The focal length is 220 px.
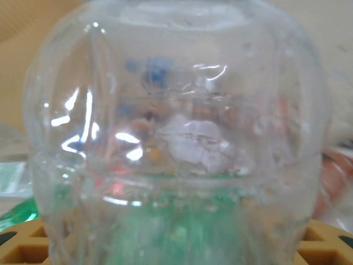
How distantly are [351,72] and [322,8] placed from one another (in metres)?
0.15

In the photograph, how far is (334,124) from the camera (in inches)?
11.69

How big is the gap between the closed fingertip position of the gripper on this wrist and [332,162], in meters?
0.22

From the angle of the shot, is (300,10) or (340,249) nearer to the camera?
(340,249)

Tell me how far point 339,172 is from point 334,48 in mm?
233

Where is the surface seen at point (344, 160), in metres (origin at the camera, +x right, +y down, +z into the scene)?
(0.183, 0.032, 0.233)

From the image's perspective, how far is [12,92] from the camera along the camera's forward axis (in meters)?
0.29

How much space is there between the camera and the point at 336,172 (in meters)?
0.23

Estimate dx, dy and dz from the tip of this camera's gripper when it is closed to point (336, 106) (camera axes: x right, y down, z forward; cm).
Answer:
(23.0, -6.9, 21.4)

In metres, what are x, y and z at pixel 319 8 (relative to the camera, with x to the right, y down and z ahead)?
(0.265, -0.223, 0.395)

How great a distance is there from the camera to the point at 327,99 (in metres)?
0.32

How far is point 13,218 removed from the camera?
298 mm

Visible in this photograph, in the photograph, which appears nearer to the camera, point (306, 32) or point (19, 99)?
point (19, 99)

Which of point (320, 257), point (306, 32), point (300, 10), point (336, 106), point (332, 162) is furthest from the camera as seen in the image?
point (300, 10)

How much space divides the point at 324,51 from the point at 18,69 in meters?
0.45

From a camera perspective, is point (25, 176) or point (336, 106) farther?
point (25, 176)

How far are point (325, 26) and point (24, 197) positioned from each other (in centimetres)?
59.2

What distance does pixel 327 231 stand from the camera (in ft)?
0.21

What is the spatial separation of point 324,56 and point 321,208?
25.6 centimetres

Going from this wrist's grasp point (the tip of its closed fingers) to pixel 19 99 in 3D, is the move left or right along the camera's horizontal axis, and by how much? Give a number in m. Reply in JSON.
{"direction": "left", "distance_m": 0.226}

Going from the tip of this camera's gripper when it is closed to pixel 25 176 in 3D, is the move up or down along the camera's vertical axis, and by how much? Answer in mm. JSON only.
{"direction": "down", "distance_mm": 43}

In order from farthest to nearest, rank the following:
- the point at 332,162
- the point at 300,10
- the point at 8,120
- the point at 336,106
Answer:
the point at 300,10 → the point at 8,120 → the point at 336,106 → the point at 332,162

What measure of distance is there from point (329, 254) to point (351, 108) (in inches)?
12.92

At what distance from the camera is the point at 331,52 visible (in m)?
0.35

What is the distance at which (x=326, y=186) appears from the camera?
8.66 inches

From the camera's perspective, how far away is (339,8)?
1.258 feet

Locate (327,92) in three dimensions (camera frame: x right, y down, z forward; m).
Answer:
(0.227, -0.057, 0.320)
